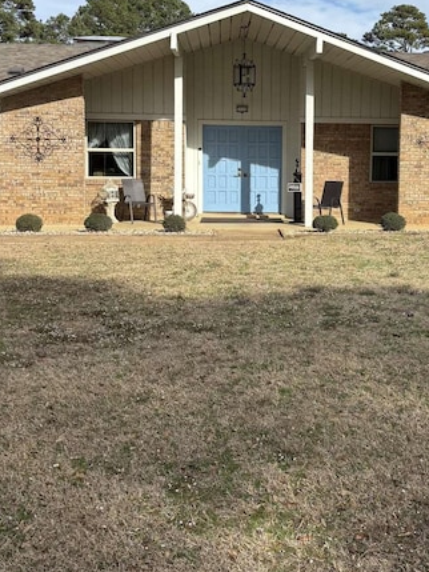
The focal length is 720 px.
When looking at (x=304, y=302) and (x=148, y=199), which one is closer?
(x=304, y=302)

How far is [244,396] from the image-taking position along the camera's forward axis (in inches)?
207

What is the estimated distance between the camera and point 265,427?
4682 mm

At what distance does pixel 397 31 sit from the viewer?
149 feet

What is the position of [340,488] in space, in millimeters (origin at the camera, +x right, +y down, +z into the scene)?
(668, 1060, 3881)

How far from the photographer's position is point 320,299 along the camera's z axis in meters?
8.55

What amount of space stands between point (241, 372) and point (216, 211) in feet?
43.4

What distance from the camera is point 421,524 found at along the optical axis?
349 centimetres

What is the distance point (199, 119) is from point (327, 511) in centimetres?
1531

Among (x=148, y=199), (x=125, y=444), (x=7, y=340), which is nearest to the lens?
(x=125, y=444)

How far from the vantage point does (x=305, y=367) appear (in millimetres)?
5882

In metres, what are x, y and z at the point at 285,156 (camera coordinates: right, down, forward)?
(1.82, -3.32, 18.27)

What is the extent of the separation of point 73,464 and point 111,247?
367 inches

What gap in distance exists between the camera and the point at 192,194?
18274 mm

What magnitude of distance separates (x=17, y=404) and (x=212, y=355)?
1708 mm

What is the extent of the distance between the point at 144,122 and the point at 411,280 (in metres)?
9.63

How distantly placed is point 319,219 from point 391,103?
154 inches

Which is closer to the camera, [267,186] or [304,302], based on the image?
[304,302]

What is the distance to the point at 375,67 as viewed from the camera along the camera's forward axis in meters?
15.8

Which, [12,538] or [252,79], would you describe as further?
[252,79]

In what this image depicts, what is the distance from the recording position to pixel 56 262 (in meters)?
11.6

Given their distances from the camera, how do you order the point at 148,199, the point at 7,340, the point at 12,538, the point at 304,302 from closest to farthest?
the point at 12,538
the point at 7,340
the point at 304,302
the point at 148,199

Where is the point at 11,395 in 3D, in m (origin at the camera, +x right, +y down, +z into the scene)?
(-1.43, 0.76, 5.45)
